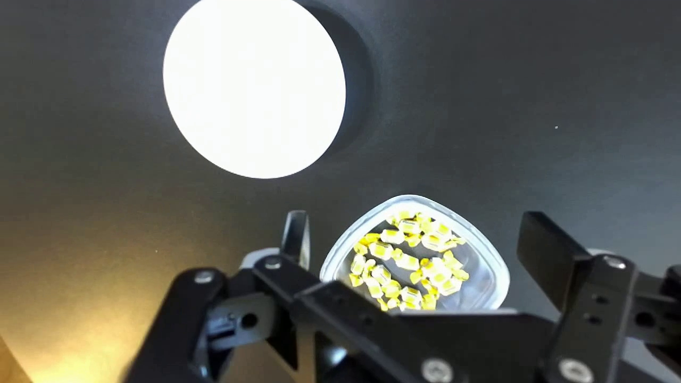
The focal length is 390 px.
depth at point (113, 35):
42.4 centimetres.
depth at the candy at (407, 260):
44.5 centimetres.
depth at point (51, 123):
47.0 centimetres.
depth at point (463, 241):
43.4 centimetres.
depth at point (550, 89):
38.3 centimetres.
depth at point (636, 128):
38.4 centimetres.
